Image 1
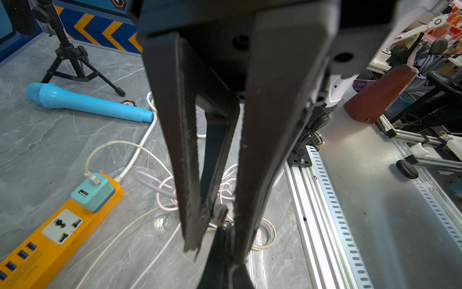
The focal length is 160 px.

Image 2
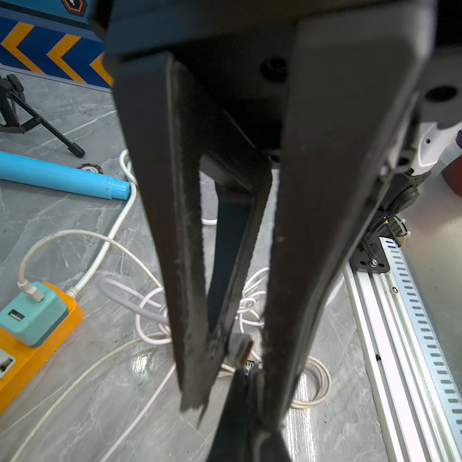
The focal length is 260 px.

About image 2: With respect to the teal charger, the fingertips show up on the right side of the frame.
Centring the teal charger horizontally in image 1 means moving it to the right.
